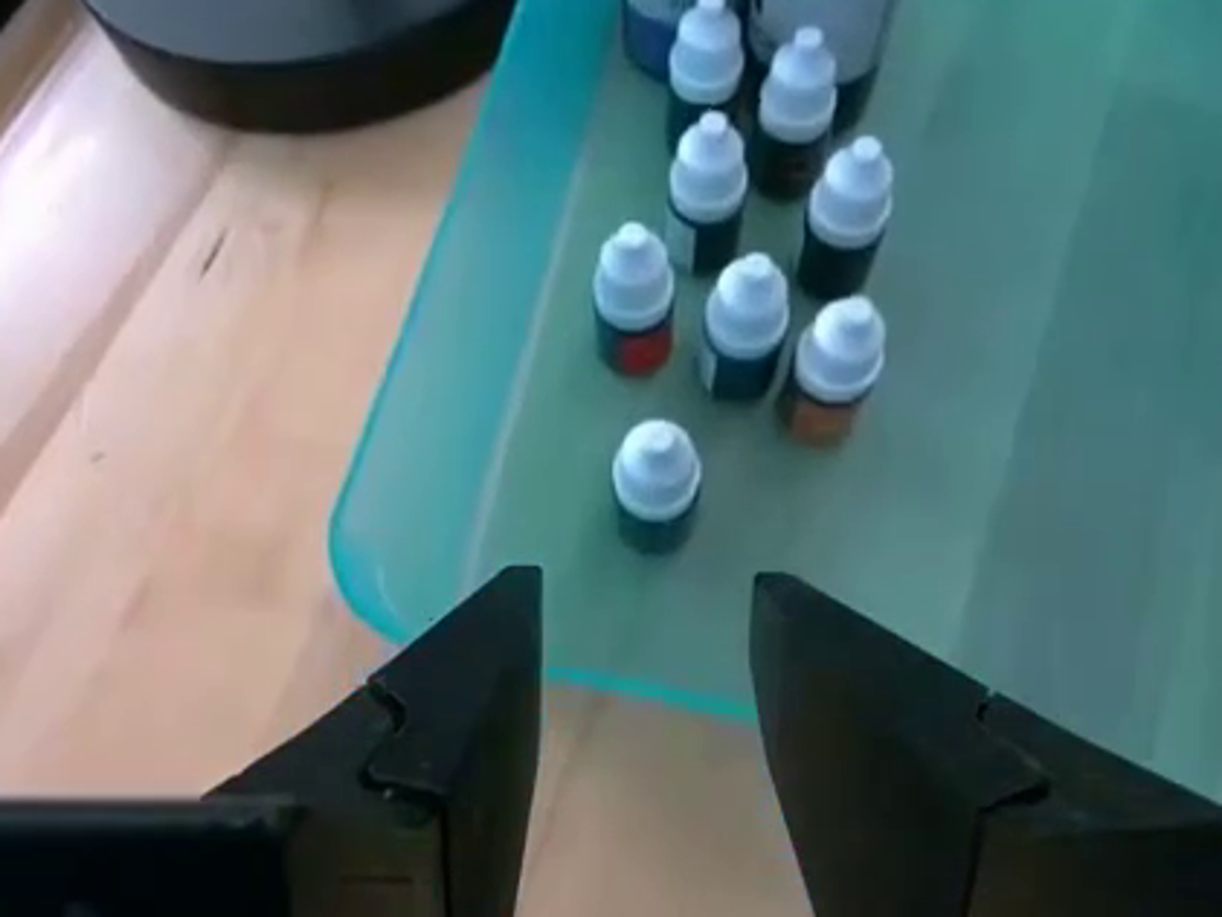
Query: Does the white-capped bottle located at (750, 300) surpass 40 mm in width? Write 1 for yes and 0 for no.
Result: 0
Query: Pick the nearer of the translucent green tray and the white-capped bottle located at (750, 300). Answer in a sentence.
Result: Of the two, the translucent green tray and the white-capped bottle located at (750, 300), the one nearest the camera is the white-capped bottle.
